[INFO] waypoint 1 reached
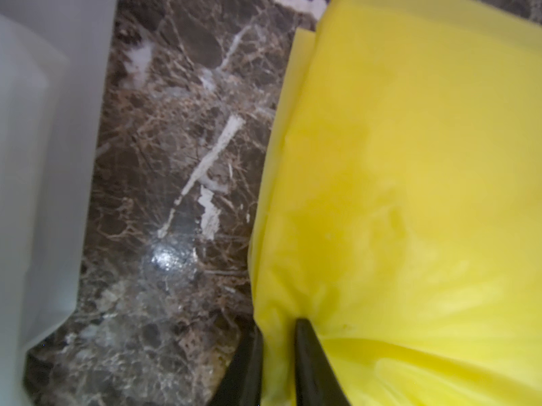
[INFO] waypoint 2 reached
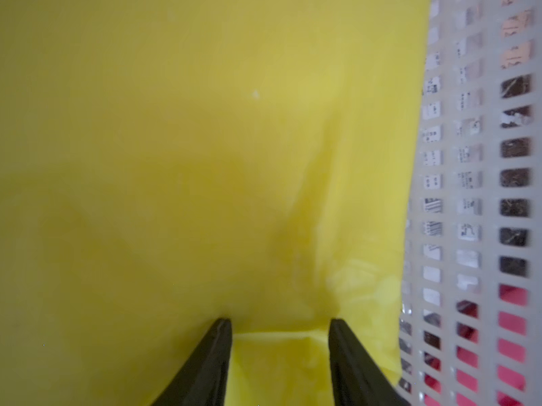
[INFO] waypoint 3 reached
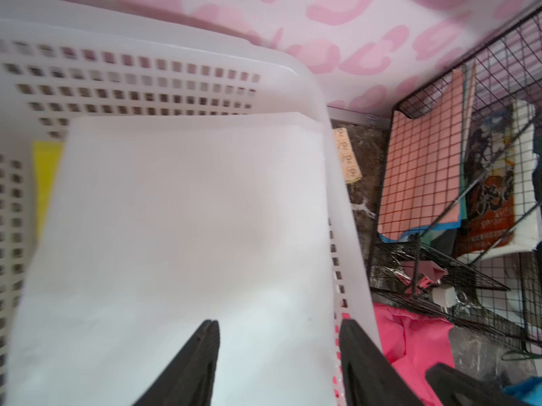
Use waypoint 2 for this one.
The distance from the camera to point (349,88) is 3.3 inches.
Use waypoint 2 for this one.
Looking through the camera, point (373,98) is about 3.5 inches away.
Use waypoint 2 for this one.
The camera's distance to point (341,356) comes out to 3.1 inches.
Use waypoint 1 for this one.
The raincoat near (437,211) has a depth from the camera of 3.4 inches.
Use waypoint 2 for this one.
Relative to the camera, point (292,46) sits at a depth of 3.2 inches.
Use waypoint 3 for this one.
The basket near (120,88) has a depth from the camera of 6.6 inches.
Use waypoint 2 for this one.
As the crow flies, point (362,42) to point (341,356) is 4.2 inches.
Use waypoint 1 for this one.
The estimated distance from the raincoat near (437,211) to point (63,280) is 5.8 inches.
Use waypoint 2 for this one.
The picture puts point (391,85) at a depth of 3.5 inches.
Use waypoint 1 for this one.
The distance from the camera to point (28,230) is 3.5 inches.
